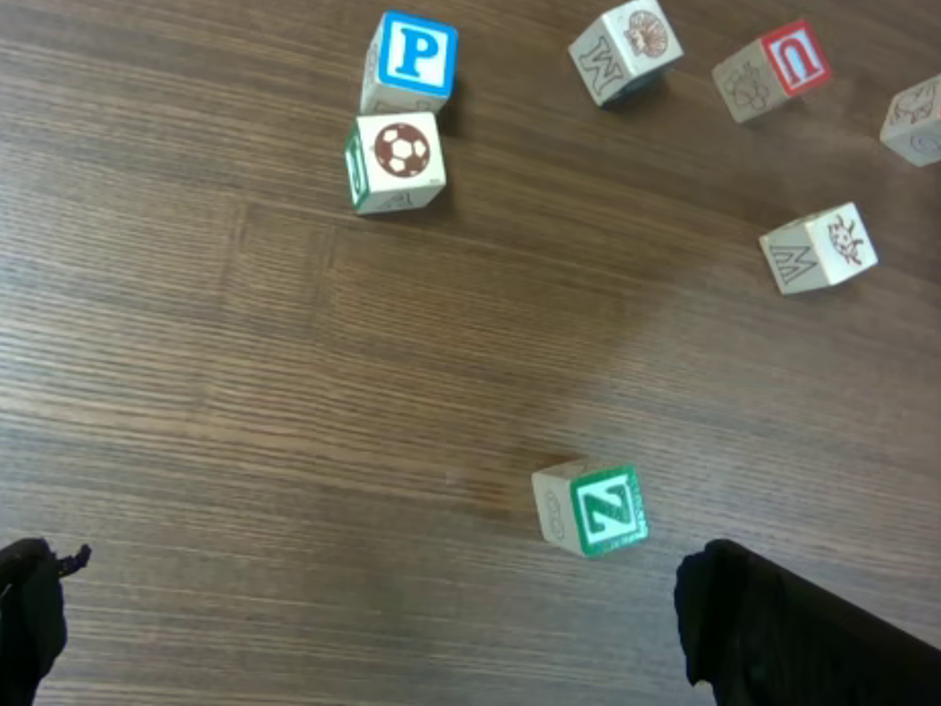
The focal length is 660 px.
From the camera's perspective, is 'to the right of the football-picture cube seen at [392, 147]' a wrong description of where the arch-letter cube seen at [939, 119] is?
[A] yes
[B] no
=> [B] no
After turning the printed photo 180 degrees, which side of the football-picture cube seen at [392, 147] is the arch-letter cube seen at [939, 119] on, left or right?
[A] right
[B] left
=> [B] left
